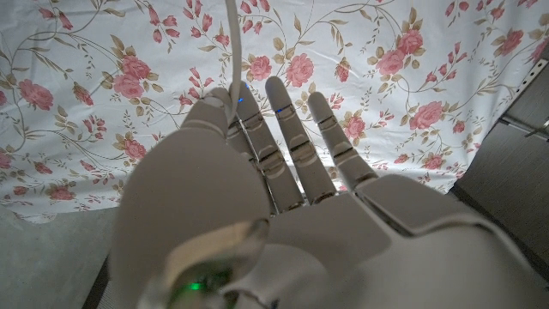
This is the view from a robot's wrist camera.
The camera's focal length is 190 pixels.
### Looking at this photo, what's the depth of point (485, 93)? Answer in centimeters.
50.6 centimeters

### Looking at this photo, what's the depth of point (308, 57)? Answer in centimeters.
42.0 centimeters

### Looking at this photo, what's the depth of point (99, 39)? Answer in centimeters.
37.9 centimeters

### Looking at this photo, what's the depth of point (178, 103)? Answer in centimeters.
45.9 centimeters

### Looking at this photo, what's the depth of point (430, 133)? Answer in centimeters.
55.4 centimeters

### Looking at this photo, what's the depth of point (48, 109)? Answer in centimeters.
45.3 centimeters

